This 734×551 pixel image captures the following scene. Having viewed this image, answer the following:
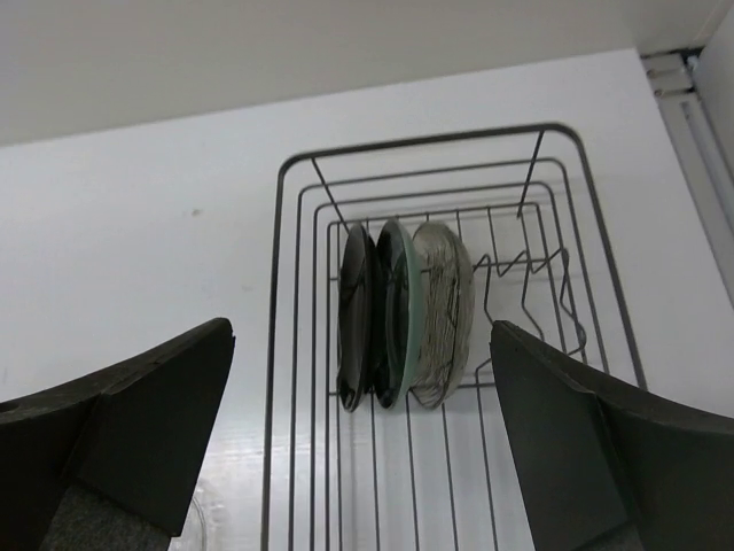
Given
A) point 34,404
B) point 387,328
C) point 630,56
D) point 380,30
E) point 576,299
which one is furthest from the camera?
point 630,56

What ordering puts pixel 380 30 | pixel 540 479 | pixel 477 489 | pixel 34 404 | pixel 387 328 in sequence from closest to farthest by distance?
pixel 34 404 < pixel 540 479 < pixel 387 328 < pixel 477 489 < pixel 380 30

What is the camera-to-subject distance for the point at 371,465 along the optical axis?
391 mm

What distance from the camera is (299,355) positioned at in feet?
1.43

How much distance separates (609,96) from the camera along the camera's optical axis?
1.619ft

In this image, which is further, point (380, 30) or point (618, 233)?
point (380, 30)

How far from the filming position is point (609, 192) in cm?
45.3

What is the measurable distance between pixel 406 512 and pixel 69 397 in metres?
0.35

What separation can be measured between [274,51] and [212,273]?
252 mm

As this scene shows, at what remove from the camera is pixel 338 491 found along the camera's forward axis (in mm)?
387

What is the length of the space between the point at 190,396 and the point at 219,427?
340 mm

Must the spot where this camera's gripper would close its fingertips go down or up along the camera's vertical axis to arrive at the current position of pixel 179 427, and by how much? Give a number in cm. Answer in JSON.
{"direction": "down", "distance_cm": 1.9}

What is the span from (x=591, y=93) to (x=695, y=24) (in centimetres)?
13.1

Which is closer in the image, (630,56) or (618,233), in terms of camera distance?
(618,233)

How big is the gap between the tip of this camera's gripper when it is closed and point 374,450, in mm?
281

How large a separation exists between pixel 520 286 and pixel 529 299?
1.5 cm

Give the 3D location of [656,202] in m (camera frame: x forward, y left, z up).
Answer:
(0.441, -0.276, 0.069)

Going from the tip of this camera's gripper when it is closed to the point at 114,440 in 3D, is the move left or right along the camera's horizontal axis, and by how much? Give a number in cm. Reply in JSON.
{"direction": "left", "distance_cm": 4.4}

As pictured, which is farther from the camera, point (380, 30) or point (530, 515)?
point (380, 30)

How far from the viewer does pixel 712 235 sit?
16.91 inches

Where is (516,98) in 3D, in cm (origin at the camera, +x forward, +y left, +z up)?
(51.1, -15.9, 19.8)

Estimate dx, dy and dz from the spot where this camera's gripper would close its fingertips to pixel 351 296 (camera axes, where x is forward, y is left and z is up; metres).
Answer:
(0.220, 0.015, -0.001)

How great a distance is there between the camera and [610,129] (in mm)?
479

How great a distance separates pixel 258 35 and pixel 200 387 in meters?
0.45

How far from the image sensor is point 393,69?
52.3cm

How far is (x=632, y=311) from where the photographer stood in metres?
0.41

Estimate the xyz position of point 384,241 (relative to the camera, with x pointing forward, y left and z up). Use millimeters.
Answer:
(344, -6, 23)
